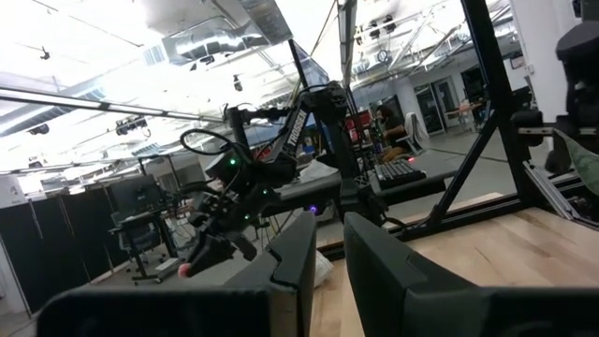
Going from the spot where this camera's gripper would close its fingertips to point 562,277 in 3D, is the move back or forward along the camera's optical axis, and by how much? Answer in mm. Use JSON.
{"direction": "forward", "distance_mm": 323}

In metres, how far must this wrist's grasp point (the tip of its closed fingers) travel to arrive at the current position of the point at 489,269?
0.53

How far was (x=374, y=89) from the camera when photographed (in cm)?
495.2

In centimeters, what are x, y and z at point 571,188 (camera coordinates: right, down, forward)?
(59.5, 3.8, 66.2)

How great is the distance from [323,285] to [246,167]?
1.022 ft

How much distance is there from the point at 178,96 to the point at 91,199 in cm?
190.3

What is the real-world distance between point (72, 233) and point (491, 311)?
505.7 centimetres

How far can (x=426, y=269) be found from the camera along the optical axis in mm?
64

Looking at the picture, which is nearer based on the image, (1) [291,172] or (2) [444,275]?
(2) [444,275]

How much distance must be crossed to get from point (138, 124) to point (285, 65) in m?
2.45

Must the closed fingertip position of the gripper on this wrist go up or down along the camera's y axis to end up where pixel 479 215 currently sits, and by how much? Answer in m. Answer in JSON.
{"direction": "down", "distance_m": 0.086}

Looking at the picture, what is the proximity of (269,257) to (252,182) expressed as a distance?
0.50 meters

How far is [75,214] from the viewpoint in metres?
4.05

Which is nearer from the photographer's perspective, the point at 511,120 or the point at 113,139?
the point at 511,120

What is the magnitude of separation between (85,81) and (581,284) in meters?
4.57

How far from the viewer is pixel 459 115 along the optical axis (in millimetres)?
4862

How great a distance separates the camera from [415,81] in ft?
16.11

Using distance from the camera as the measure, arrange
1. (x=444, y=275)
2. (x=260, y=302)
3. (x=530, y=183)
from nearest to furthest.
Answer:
(x=260, y=302), (x=444, y=275), (x=530, y=183)

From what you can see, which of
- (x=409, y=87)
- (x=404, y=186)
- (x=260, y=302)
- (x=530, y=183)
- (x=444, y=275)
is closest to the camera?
(x=260, y=302)

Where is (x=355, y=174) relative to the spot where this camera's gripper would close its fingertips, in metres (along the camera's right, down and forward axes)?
(0.115, -0.012, 0.611)

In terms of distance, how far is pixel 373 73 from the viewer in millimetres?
4877

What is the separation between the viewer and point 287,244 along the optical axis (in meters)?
0.08

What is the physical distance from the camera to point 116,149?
15.752ft

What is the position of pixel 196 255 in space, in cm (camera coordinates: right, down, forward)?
(-17.8, 14.0, 50.6)

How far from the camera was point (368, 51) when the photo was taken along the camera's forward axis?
15.442 feet

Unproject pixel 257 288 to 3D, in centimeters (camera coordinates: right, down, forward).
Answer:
(-0.5, 1.4, 3.6)

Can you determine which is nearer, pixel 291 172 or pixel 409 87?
pixel 291 172
